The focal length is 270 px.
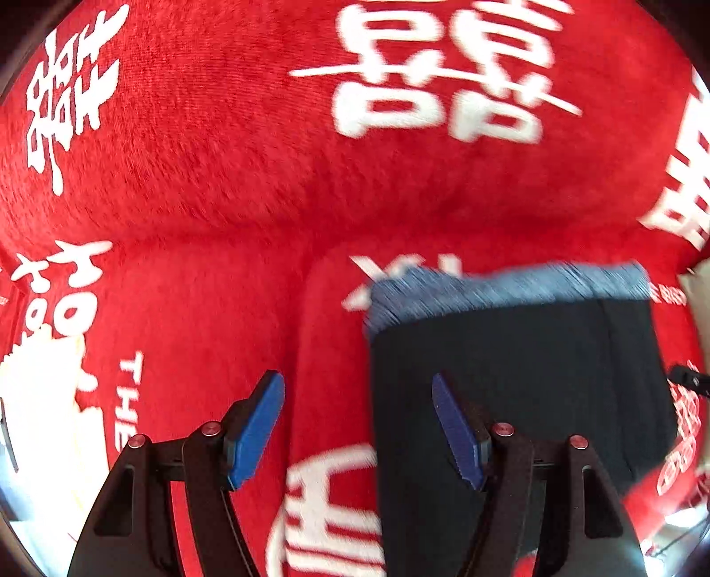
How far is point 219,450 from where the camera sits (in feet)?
0.224

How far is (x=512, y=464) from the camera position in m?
0.058

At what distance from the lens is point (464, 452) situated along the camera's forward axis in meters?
0.075

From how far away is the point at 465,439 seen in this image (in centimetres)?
7.7

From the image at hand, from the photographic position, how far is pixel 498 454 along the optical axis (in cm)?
6.6

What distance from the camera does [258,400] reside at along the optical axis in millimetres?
93

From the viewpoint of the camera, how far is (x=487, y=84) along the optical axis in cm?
12.3

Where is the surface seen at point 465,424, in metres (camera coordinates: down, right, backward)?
(0.041, 0.036, -0.079)

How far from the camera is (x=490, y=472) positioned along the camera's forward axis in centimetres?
6.1

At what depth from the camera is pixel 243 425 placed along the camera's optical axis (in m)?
0.078

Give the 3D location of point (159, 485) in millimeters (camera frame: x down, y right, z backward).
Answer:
(59, -63, -55)

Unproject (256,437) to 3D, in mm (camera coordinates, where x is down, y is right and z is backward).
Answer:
(48, -35, -84)
